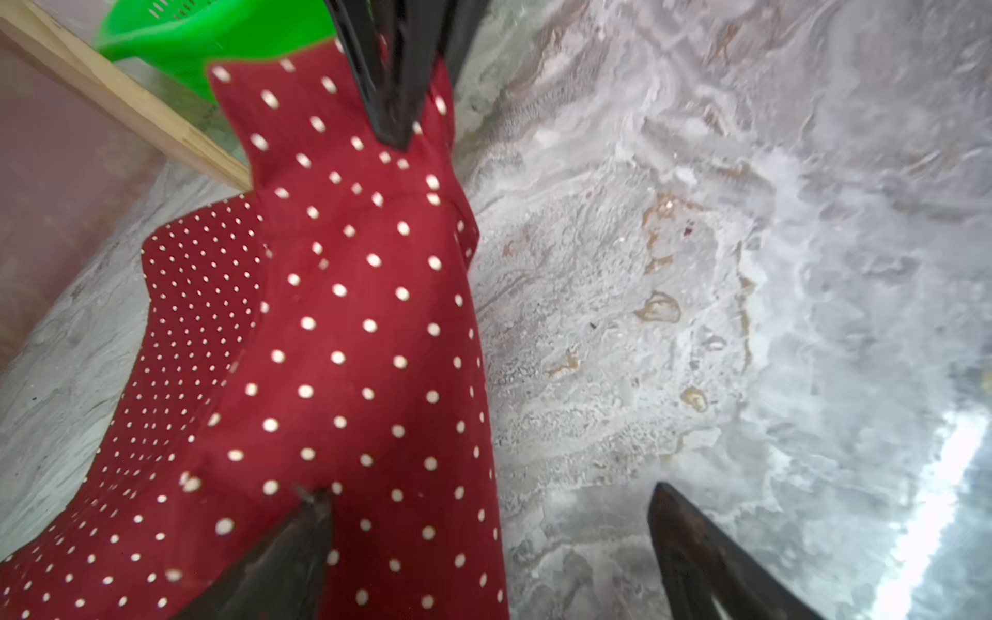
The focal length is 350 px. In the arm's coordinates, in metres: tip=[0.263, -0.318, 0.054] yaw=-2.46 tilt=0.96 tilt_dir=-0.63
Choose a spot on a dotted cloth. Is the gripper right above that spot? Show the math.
Dotted cloth: at (339, 293)
Spot straight below the gripper: (533, 496)
Error right in the image: about -0.034 m
Error up in the image: about 0.051 m
Image right, in the arm's axes = (cos(yaw), sin(yaw)) = (cos(-2.46), sin(-2.46)) = (-0.777, -0.630)
Image up, in the arm's axes = (-sin(yaw), cos(yaw)) = (0.630, -0.777)
Move = error right * image right + error up * image up = -0.034 * (-0.777, -0.630) + 0.051 * (0.630, -0.777) = (0.059, -0.018) m
Target = tip + move = (0.263, -0.318) + (0.059, -0.018) = (0.322, -0.336) m
Distance to move = sqrt(0.059^2 + (-0.018)^2) = 0.062 m
Lined up (within 0.02 m)? 0.062 >= 0.02, so no
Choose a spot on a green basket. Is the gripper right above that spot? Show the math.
Green basket: at (181, 35)
Spot straight below the gripper: (533, 496)
Error right in the image: about -0.163 m
Error up in the image: about 0.216 m
Image right, in the arm's axes = (cos(yaw), sin(yaw)) = (cos(-2.46), sin(-2.46)) = (-0.777, -0.630)
Image up, in the arm's axes = (-sin(yaw), cos(yaw)) = (0.630, -0.777)
Move = error right * image right + error up * image up = -0.163 * (-0.777, -0.630) + 0.216 * (0.630, -0.777) = (0.263, -0.065) m
Target = tip + move = (0.263, -0.318) + (0.263, -0.065) = (0.526, -0.383) m
Distance to move = sqrt(0.263^2 + (-0.065)^2) = 0.271 m
Lined up (within 0.02 m)? 0.271 >= 0.02, so no
